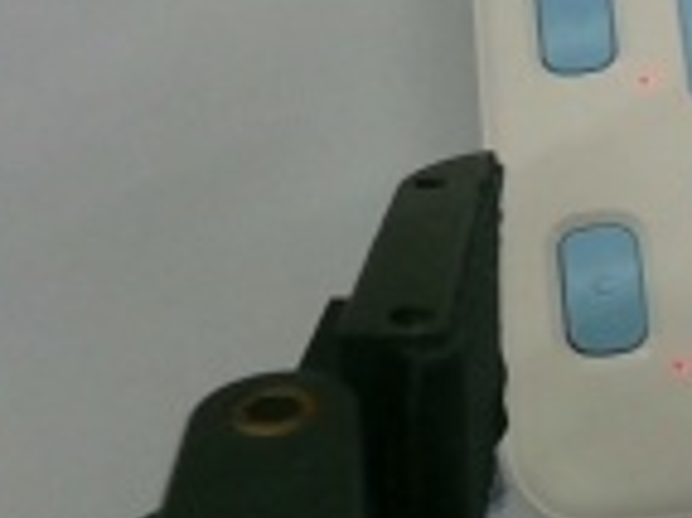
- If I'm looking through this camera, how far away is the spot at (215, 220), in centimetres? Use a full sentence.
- The camera sees the spot at (215, 220) at a depth of 19.7 centimetres.
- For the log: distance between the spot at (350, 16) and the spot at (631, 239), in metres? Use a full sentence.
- The vector from the spot at (350, 16) to the spot at (631, 239) has a length of 0.079 metres.
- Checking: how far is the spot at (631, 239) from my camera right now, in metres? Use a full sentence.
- The spot at (631, 239) has a depth from the camera of 0.145 metres.
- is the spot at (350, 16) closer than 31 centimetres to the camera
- Yes.
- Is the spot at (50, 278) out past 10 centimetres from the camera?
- Yes.
